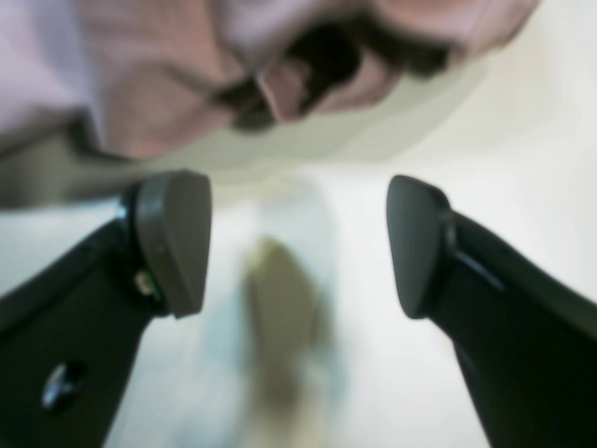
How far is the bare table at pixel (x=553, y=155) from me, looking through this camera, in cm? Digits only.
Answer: 15.1
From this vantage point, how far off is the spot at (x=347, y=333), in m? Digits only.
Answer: 0.131
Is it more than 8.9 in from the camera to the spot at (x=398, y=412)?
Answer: No.
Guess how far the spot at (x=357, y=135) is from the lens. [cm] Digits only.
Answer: 14.7
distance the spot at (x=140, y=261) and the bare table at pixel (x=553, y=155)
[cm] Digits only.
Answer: 17.1
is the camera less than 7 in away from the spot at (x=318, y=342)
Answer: Yes.
